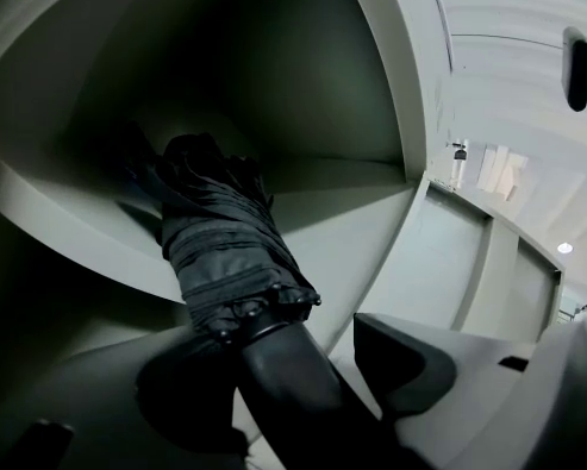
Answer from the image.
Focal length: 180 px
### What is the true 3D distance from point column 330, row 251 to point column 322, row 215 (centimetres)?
~5.8cm

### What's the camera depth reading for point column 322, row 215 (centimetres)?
~24.5cm

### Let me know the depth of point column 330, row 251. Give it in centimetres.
~21.0cm

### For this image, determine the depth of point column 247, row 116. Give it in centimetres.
~31.9cm

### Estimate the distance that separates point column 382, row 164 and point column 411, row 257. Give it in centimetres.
~13.8cm

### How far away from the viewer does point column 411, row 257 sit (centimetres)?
~16.3cm

